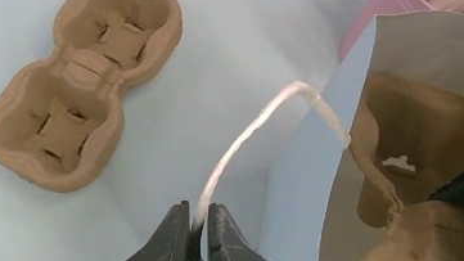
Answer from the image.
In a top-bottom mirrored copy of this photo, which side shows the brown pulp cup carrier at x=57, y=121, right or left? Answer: left
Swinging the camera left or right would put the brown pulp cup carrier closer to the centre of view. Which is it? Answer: left
